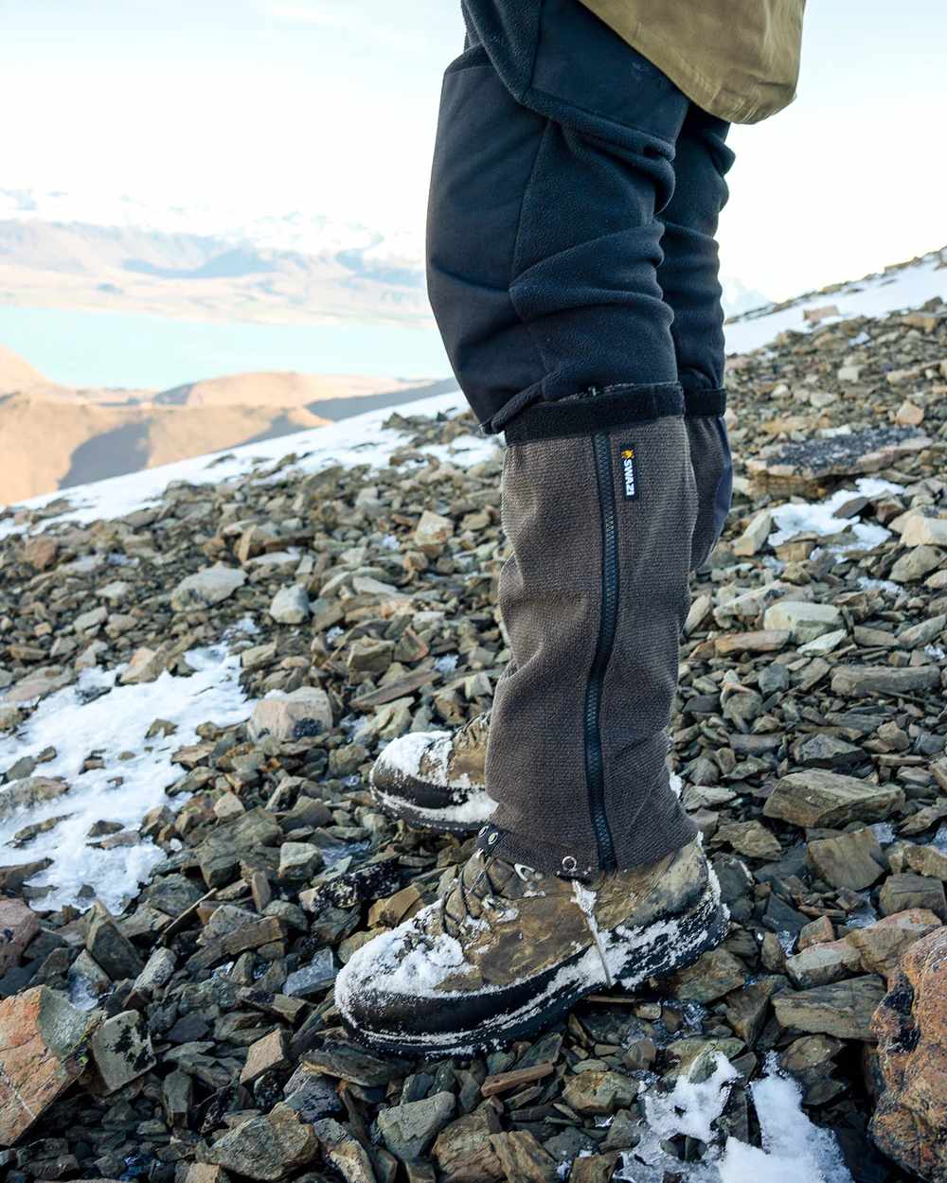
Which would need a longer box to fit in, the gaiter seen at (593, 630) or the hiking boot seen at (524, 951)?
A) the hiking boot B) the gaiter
B
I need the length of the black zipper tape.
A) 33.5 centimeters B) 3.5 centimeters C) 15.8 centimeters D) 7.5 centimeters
A
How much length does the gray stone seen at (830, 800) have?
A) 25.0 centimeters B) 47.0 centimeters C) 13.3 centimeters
C
